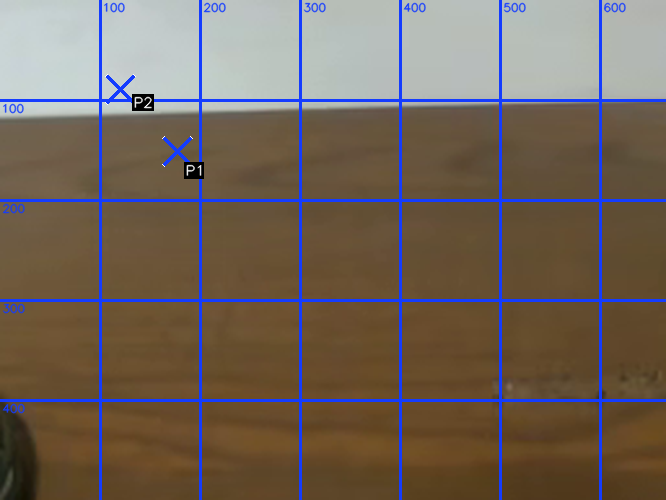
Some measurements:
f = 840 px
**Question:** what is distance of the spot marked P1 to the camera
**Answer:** 58.2 cm.

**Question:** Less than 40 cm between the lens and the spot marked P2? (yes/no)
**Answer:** no

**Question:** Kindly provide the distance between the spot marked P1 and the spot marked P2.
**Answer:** 9.2 cm or so.

